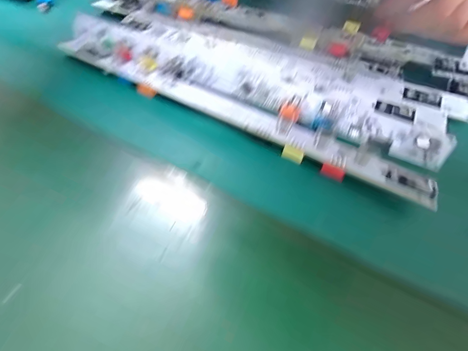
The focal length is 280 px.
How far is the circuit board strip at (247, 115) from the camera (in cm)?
19.1
